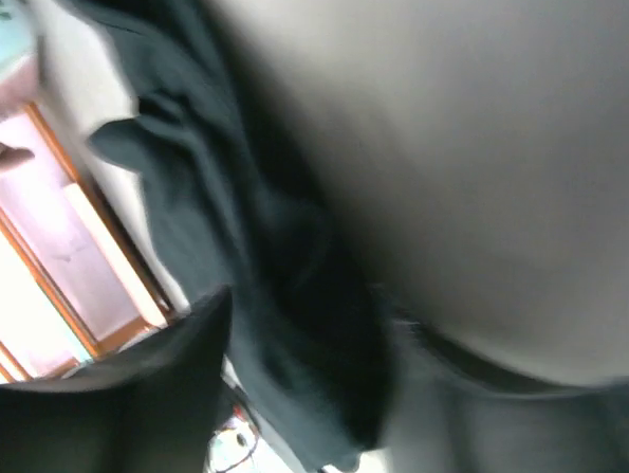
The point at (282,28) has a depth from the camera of 0.109 m.
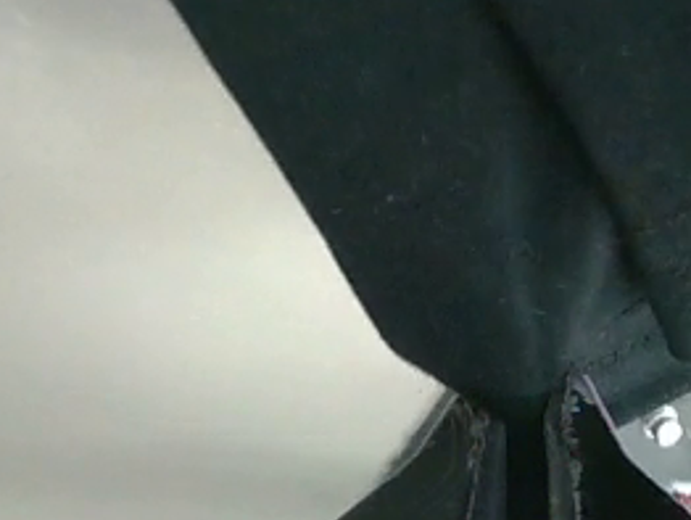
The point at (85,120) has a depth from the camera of 0.219 m.
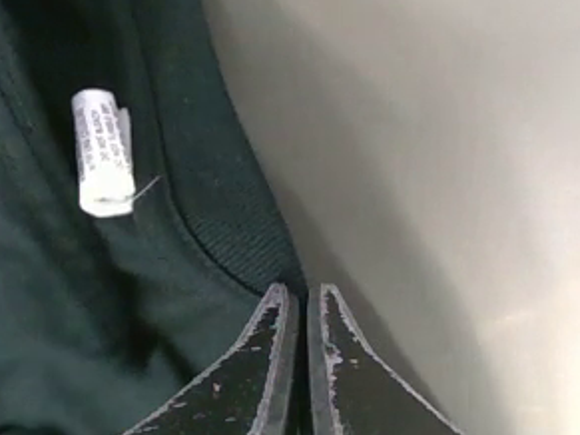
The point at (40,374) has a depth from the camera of 0.197 m.
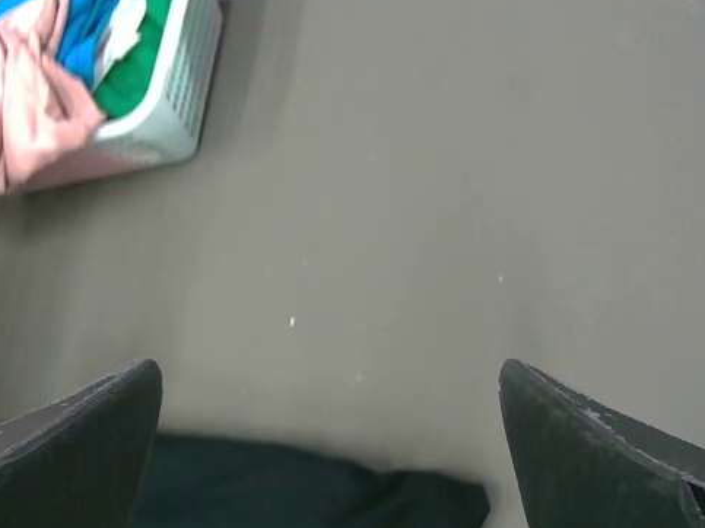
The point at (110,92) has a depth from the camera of 0.527 m.
